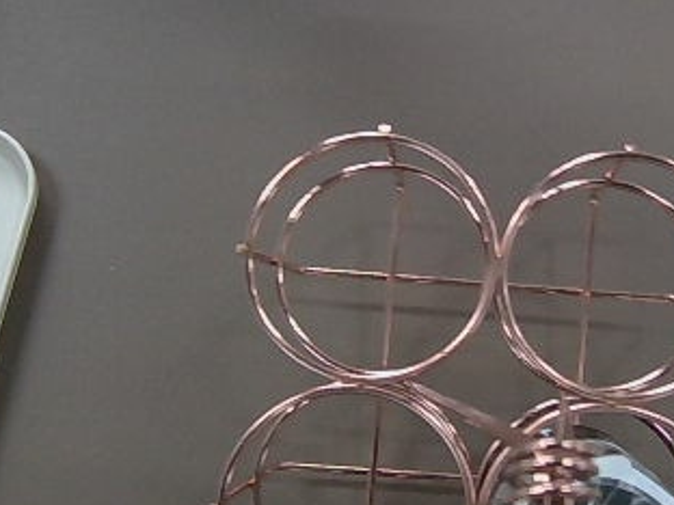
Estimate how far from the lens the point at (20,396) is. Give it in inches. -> 19.2 inches
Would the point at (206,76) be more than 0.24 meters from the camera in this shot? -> yes
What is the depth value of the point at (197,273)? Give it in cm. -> 49.3 centimeters
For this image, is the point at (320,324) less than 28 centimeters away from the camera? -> no
